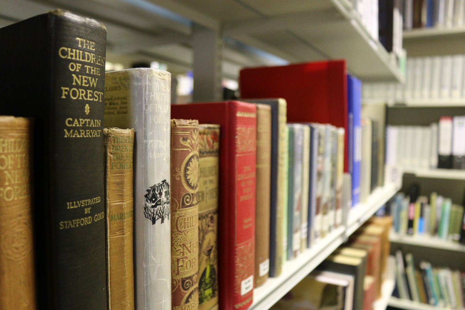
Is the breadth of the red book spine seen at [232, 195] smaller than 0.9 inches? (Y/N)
N.
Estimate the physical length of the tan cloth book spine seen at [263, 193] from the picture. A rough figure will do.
8 inches.
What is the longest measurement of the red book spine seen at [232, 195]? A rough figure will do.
8 inches.
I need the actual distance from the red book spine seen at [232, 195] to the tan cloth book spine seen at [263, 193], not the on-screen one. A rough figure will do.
2 inches.
